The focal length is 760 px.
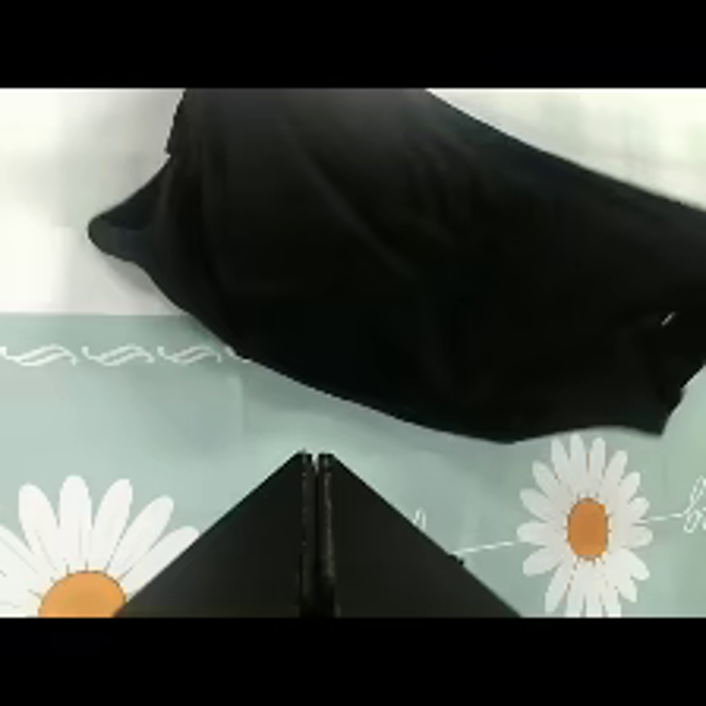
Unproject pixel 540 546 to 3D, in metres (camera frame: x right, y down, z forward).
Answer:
(0.128, 0.110, 0.459)

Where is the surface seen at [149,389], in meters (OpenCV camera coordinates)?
(-0.084, 0.011, 0.353)

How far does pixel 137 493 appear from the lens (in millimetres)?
343

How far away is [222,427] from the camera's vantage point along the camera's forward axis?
1.208 ft

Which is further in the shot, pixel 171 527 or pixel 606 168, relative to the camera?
pixel 606 168

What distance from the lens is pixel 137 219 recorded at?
1.180 ft

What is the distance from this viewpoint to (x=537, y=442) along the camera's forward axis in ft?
1.540

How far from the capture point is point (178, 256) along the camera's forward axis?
1.205 feet

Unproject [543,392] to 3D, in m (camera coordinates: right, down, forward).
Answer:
(0.135, 0.017, 0.478)

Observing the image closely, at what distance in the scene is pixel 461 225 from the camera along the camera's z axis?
17.97 inches

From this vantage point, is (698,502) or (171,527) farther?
(698,502)

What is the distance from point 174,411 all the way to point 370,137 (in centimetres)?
19.4

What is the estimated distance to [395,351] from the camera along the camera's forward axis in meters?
0.426

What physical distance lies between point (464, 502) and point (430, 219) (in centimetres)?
16.7

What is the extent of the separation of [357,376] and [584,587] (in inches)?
8.08

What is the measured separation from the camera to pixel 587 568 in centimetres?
47.6

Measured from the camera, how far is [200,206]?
0.378 meters

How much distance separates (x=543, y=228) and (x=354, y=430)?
186 millimetres

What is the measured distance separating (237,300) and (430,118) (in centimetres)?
17.3

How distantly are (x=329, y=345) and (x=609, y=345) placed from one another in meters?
0.207

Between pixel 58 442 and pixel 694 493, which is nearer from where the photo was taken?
pixel 58 442
